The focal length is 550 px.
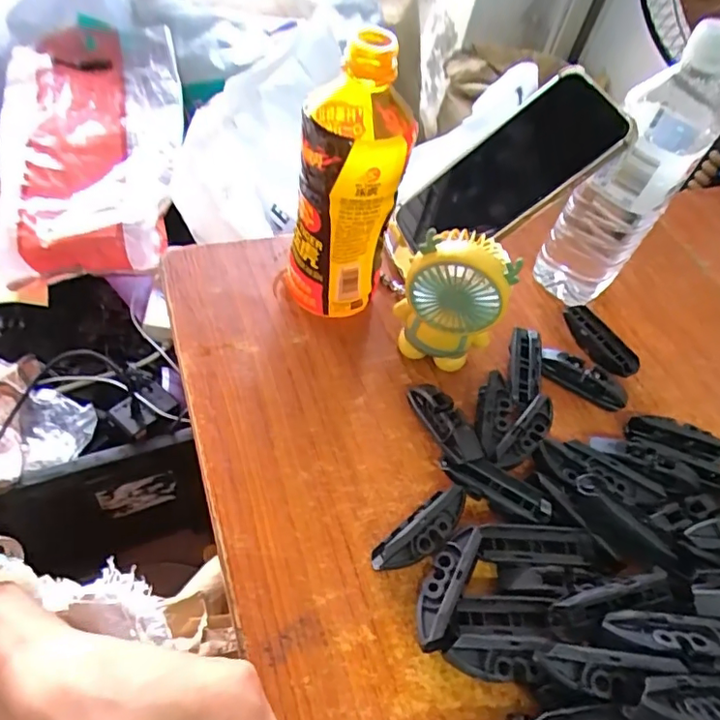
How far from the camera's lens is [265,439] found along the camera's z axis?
1.178 ft

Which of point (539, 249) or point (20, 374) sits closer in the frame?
point (539, 249)

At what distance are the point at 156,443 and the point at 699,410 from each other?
1.836ft

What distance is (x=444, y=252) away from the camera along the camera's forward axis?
337mm

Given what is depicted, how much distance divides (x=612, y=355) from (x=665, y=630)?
8.47 inches

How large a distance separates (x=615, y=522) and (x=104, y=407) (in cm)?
60.7

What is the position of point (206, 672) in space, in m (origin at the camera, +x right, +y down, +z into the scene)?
(-0.056, 0.114, 0.201)

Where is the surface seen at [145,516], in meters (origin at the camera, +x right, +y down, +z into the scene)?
(-0.312, 0.228, 0.799)

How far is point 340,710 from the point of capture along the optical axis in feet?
0.89

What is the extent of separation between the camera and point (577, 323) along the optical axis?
1.472 ft

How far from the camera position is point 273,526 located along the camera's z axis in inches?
12.75

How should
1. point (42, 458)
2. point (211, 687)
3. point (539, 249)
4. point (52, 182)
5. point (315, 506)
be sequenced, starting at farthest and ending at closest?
point (52, 182) > point (42, 458) > point (539, 249) > point (315, 506) > point (211, 687)

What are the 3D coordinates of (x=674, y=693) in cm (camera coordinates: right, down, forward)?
(14.4, 15.3, 25.2)

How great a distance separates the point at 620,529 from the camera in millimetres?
331

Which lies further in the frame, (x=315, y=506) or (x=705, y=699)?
(x=315, y=506)

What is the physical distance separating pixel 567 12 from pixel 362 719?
1.50 metres

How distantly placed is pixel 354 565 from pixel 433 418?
106 millimetres

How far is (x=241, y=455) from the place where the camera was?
349mm

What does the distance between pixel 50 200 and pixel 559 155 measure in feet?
2.14

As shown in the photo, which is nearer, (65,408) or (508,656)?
(508,656)

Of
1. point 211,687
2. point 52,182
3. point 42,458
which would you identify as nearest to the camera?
point 211,687

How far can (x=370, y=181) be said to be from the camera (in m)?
0.33

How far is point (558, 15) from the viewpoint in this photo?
4.374ft
